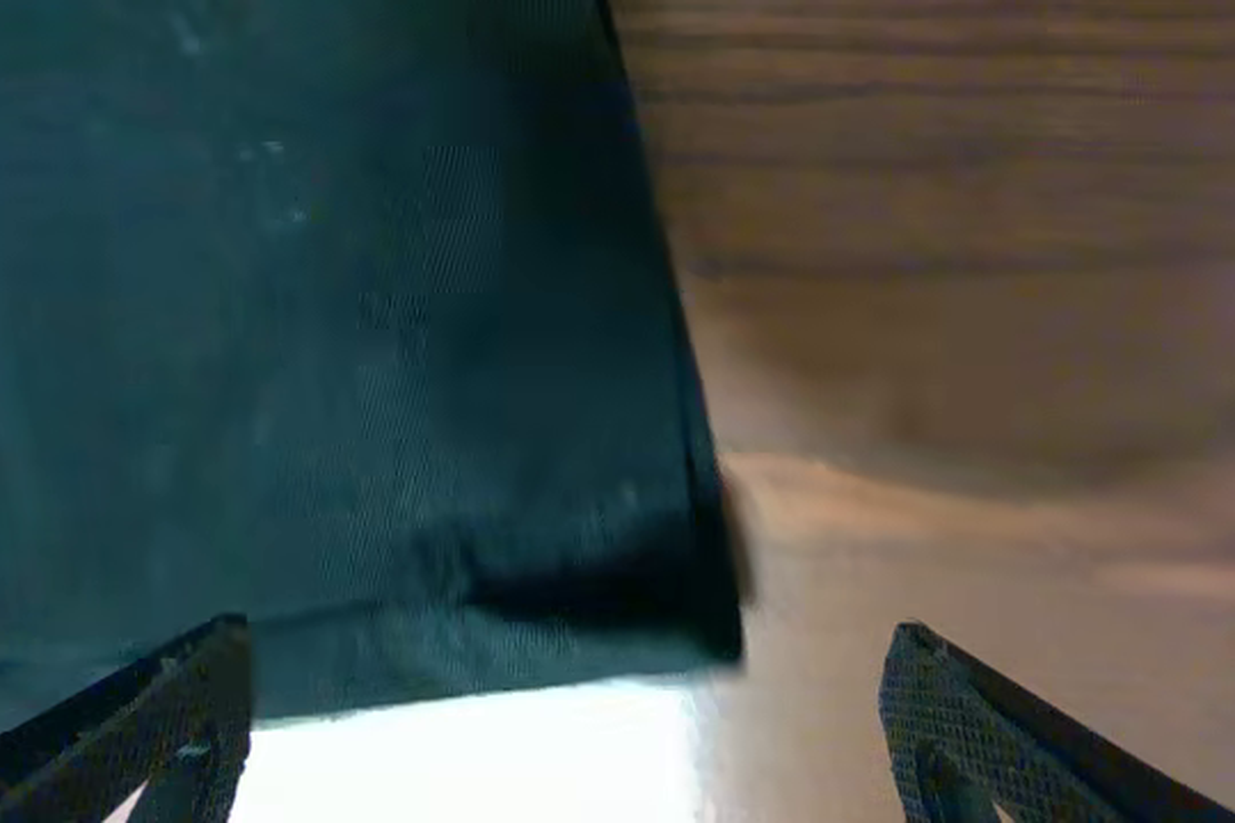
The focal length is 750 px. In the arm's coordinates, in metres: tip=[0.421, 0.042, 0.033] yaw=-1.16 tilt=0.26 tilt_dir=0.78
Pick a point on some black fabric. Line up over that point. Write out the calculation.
Black fabric: at (268, 362)
Where the gripper would land: (592, 555)
Error right in the picture ≈ -0.060 m
Error up in the picture ≈ 0.035 m
Picture right, in the arm's axes = (cos(yaw), sin(yaw)) = (cos(-1.16), sin(-1.16)) = (0.399, -0.917)
Picture up, in the arm's axes = (-sin(yaw), cos(yaw)) = (0.917, 0.399)
Move = error right * picture right + error up * picture up = -0.060 * (0.399, -0.917) + 0.035 * (0.917, 0.399) = (0.008, 0.069) m
Target = tip + move = (0.421, 0.042) + (0.008, 0.069) = (0.429, 0.111) m
Distance to move = sqrt(0.008^2 + 0.069^2) = 0.069 m
Lined up already (within 0.02 m)? 0.069 >= 0.02, so no
